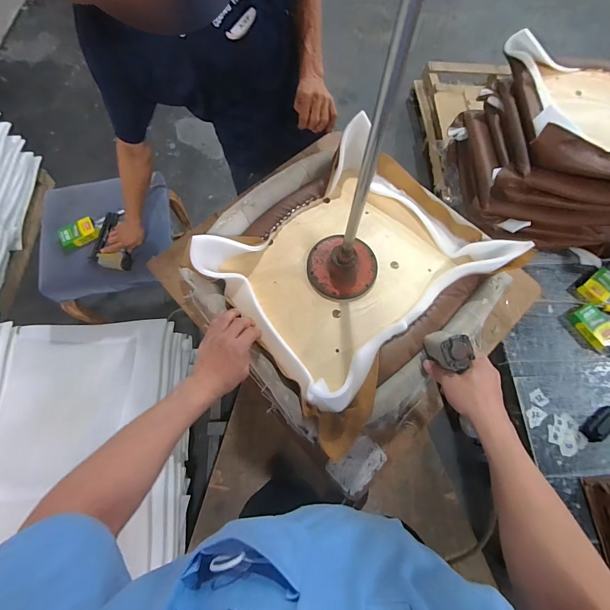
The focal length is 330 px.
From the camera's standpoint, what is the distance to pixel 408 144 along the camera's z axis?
2.384 meters

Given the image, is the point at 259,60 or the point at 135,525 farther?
the point at 135,525

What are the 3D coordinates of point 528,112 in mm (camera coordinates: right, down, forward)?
(636, -548, 946)

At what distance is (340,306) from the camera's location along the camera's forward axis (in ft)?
2.235

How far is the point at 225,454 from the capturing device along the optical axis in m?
1.329

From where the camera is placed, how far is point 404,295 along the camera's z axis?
2.271ft

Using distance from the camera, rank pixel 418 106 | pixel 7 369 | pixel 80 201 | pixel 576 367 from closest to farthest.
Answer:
pixel 576 367, pixel 7 369, pixel 80 201, pixel 418 106

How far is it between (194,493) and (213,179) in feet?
5.962

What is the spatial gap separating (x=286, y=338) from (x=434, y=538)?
3.599 feet

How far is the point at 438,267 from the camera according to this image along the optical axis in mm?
712

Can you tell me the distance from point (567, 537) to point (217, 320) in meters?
0.546

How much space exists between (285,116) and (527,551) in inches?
38.28

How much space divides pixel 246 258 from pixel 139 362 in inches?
30.60

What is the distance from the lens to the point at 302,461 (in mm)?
1247

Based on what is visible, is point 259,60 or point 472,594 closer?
point 472,594

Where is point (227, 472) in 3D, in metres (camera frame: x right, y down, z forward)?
(-0.301, 0.653, 1.294)

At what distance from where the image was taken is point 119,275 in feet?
3.844

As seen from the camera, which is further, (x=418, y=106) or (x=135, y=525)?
(x=418, y=106)

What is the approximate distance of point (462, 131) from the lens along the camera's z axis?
3.836 ft

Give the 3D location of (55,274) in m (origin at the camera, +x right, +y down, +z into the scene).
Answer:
(-0.860, -0.105, 1.151)

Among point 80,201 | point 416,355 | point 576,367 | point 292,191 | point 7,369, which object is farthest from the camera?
point 80,201

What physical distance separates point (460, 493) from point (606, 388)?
0.624 metres

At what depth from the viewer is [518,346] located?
3.304ft
